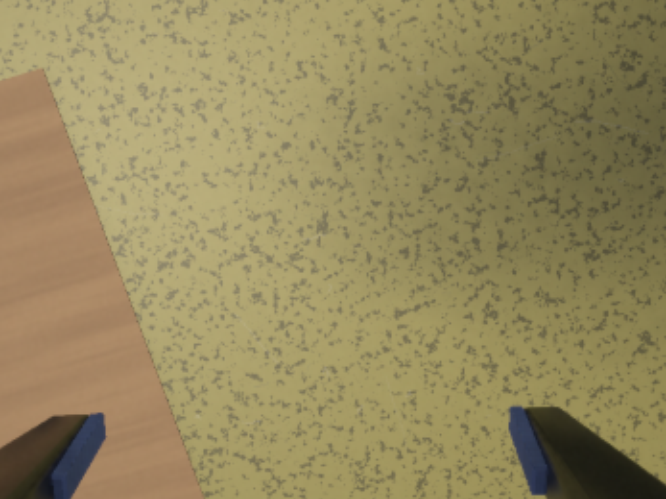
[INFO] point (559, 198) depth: 0.251 meters
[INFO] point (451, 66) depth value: 0.242 meters
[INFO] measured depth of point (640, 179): 0.249 meters
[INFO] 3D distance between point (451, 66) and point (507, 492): 0.146 meters
